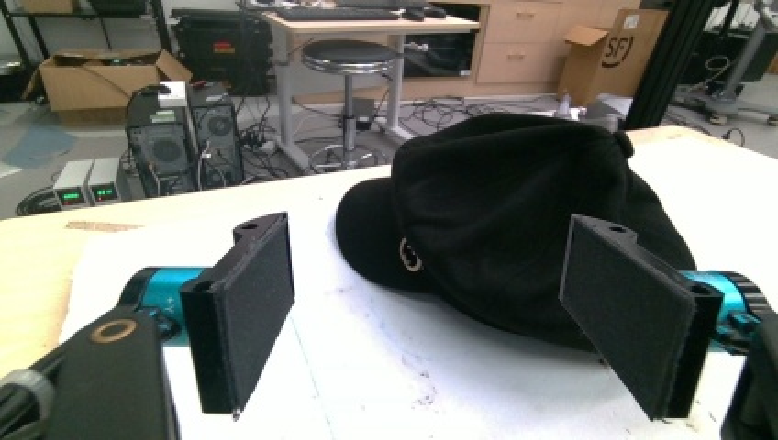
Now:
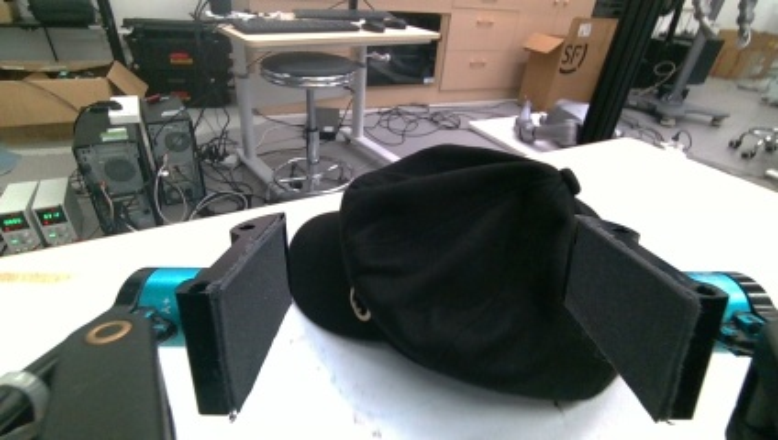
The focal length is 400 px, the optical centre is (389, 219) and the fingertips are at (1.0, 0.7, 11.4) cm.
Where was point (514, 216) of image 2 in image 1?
[565, 176]
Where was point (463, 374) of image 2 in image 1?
[512, 320]
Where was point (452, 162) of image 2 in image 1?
[503, 125]
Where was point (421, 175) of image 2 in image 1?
[472, 135]
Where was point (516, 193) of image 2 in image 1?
[568, 154]
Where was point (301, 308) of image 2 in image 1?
[350, 264]
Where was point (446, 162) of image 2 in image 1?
[498, 125]
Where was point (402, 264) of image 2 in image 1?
[453, 217]
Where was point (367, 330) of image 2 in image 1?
[416, 282]
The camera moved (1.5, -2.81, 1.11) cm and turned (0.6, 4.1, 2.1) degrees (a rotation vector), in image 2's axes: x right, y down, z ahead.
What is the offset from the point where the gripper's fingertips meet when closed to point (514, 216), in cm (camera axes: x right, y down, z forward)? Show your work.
Match in image 1: (565, 176)
Lens distortion: small
Corrected for the turn = (565, 176) rotated by (-0.6, -4.1, -2.1) degrees = (530, 176)
Shift in y = 176 - 216 = -40 px
Pixels from centre = 176 - 219 = -43 px
Depth = (focal length * move down - pixels from centre * move ahead) / shift = (400 * (-2.81) - (-43) * 1.11) / (-40) = (-1124 - (-47.73)) / (-40) = -1076.27 / (-40) = 26.9 cm
Right of the camera = (x - centre x) * depth / focal length = (514 - 389) * 26.9 / 400 = 8.4 cm
Down from the camera = (y - centre y) * depth / focal length = (216 - 219) * 26.9 / 400 = -0.2 cm
Offset = (right, down, depth) - fingertips = (8.4, -0.2, 26.9) - (1.0, 0.7, 11.4) = (7.4, -0.9, 15.5) cm
Is that point where the fingertips would close? no
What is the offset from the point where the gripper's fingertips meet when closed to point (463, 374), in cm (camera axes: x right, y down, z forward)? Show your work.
Match in image 1: (512, 320)
Lens distortion: small
Corrected for the turn = (512, 320) rotated by (-0.6, -4.1, -2.1) degrees = (485, 318)
Shift in y = 318 - 374 = -56 px
Pixels from centre = 318 - 219 = 99 px
Depth = (focal length * move down - pixels from centre * move ahead) / shift = (400 * (-2.81) - 99 * 1.11) / (-56) = (-1124 - 109.89) / (-56) = -1233.89 / (-56) = 22.0 cm
Right of the camera = (x - centre x) * depth / focal length = (463 - 389) * 22.0 / 400 = 4.1 cm
Down from the camera = (y - centre y) * depth / focal length = (374 - 219) * 22.0 / 400 = 8.5 cm
Offset = (right, down, depth) - fingertips = (4.1, 8.5, 22.0) - (1.0, 0.7, 11.4) = (3.1, 7.8, 10.6) cm
Is that point where the fingertips would close? no
